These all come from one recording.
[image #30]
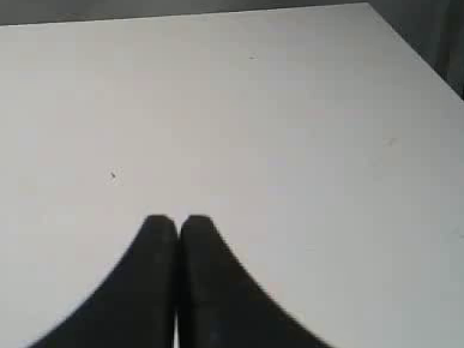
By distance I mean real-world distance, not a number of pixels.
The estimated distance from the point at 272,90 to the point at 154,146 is 5.3 in.
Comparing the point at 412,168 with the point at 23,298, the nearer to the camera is the point at 23,298.
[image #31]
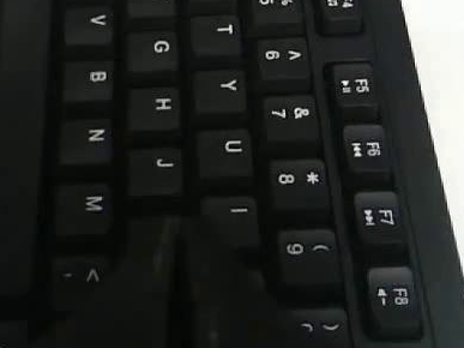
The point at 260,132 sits 6.5 in from the camera.
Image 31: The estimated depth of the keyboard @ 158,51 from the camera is 6.7 in.
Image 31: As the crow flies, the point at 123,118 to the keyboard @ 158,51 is 0.9 in.
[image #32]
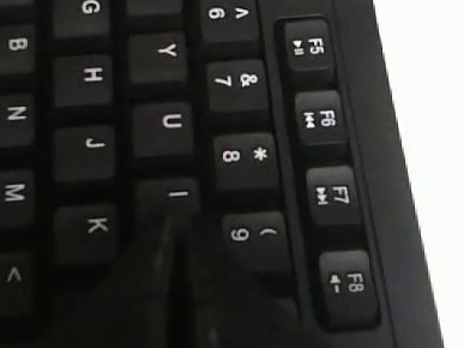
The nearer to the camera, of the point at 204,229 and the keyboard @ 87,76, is the point at 204,229.
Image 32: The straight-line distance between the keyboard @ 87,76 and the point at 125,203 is 1.3 in.
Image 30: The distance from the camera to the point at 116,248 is 14.4 in.
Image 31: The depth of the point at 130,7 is 6.8 in.
